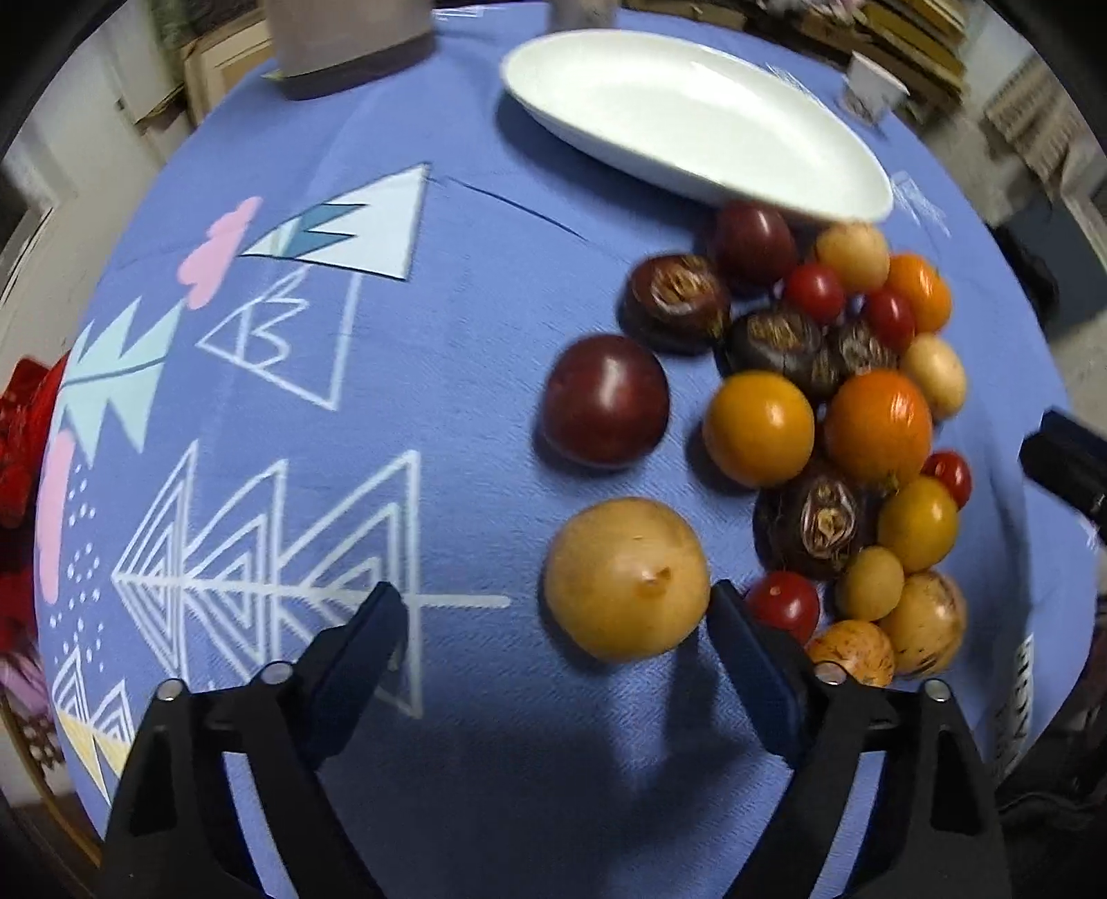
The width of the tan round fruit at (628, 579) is 0.042 m.
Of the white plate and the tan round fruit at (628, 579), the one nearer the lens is the tan round fruit.
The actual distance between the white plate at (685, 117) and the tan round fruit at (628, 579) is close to 0.285 m.
